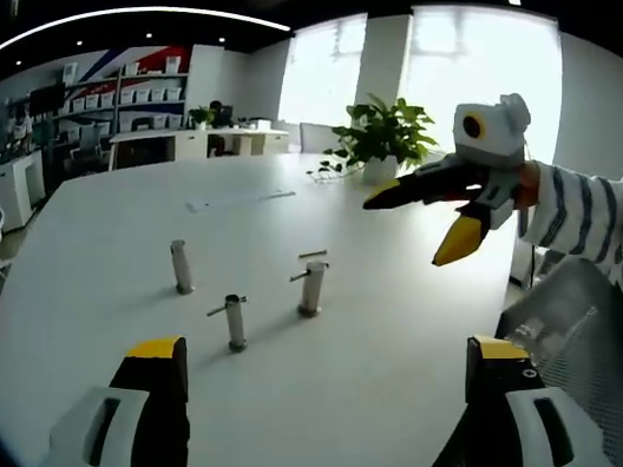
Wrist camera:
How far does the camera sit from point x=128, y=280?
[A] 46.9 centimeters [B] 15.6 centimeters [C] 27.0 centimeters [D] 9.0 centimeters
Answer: C
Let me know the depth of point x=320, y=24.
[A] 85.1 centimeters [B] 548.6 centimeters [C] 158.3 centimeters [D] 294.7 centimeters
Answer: D
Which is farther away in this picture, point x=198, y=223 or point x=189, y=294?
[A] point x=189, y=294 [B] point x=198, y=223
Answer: B
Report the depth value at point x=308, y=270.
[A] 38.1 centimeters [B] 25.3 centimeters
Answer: B
